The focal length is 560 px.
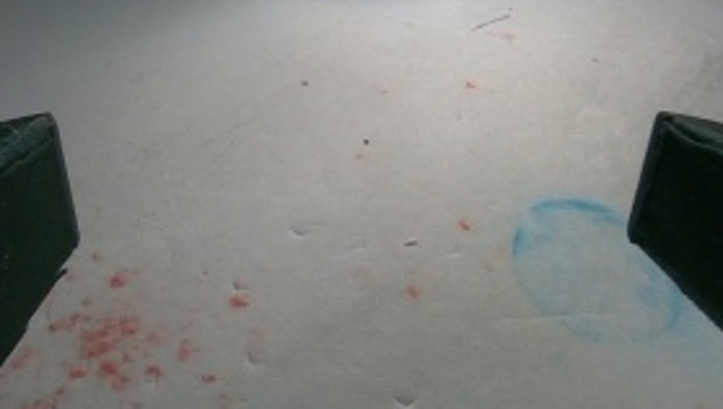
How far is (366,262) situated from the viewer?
0.157 m

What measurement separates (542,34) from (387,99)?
0.089 meters

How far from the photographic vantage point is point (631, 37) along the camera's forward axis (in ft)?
0.831

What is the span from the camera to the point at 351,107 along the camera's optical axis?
8.03 inches

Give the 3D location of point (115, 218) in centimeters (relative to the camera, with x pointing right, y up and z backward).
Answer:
(-7.1, -0.4, -15.9)

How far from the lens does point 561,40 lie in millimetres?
247

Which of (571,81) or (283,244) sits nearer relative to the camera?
(283,244)

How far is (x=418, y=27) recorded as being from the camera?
0.245m

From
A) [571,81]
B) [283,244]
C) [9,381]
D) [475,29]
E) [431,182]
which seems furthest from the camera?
[475,29]

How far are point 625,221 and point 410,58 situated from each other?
10.3cm

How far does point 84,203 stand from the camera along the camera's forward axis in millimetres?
162

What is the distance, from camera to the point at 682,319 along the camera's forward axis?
15.4 centimetres

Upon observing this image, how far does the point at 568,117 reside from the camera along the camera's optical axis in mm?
210

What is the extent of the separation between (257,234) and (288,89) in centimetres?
7.1

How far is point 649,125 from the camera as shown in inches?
8.27

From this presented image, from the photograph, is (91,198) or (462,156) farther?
(462,156)

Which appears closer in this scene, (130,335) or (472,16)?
(130,335)

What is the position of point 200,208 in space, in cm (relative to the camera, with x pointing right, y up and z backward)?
(-4.8, -0.1, -16.5)

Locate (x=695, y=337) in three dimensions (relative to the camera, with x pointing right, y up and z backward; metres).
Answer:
(0.085, -0.034, -0.151)

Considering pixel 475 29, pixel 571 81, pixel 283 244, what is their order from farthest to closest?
1. pixel 475 29
2. pixel 571 81
3. pixel 283 244

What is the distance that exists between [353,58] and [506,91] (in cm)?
6.1

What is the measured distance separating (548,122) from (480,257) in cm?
7.2

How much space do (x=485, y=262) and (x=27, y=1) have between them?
22.8cm
